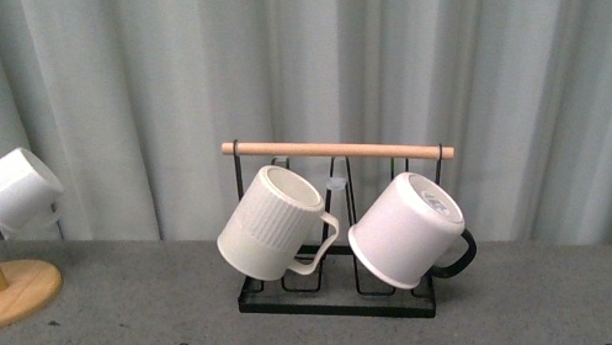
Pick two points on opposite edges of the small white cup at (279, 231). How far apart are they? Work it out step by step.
True span ≈ 11.5 cm
Edge pixels: (251, 276), (310, 183)
Apparent span = √((310 - 251)² + (276 - 183)²) = 110 px
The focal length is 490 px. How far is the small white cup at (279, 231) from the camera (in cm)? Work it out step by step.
Distance from the camera = focal length × true span / apparent span = 490 × 11.5 / 110 = 51.2 cm
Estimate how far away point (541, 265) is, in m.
0.658
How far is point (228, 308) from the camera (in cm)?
57.1
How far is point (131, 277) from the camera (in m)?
0.624
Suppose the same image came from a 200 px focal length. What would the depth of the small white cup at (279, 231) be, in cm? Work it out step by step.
Distance from the camera = focal length × true span / apparent span = 200 × 11.5 / 110 = 20.9 cm
